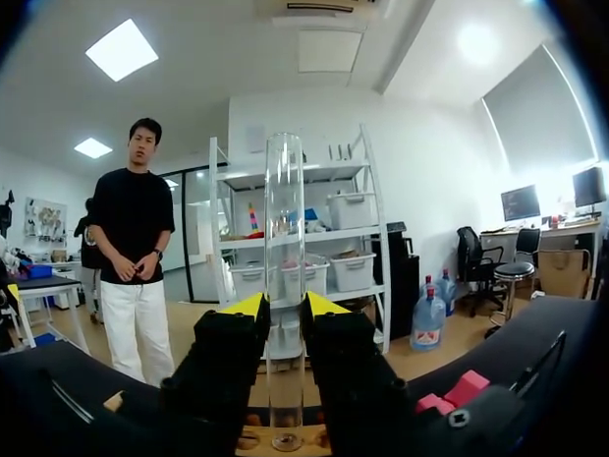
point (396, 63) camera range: 5 feet
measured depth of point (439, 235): 6 feet
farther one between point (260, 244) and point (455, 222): Point (455, 222)
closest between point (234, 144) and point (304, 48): Point (304, 48)
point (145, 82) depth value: 4 feet
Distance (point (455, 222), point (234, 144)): 8 feet
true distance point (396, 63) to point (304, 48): 3 feet
